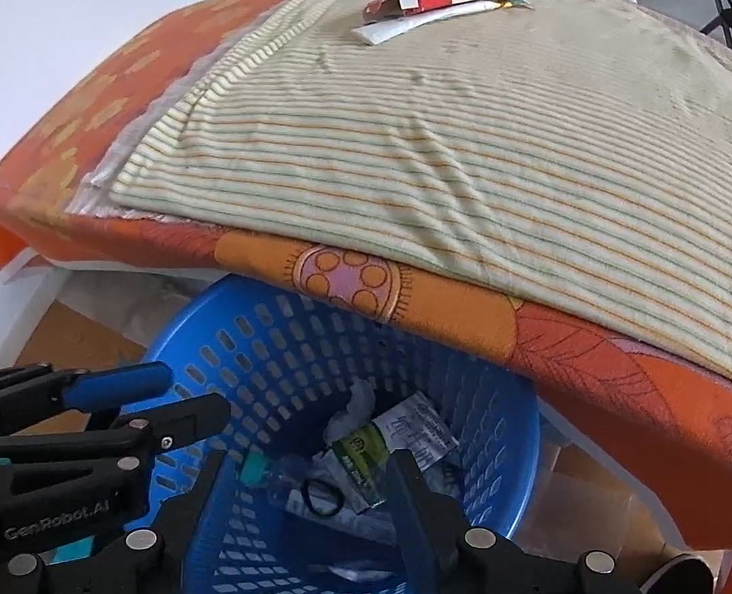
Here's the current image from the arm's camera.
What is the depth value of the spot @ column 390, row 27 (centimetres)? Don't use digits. Thirty centimetres.
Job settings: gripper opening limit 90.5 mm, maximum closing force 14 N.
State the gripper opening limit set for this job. 90.5 mm
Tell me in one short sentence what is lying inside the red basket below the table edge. The basket is blue, not red, and it holds discarded-looking items such as a clear bottle and a green and white packet.
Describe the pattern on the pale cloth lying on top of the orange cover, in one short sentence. The pale cloth has thin parallel stripes, including orange and green ones.
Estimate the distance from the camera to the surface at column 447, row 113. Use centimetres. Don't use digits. Twenty-three centimetres.
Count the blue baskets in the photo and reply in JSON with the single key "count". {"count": 1}
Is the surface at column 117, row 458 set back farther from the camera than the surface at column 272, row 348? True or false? False.
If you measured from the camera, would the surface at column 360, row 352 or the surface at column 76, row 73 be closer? The surface at column 360, row 352.
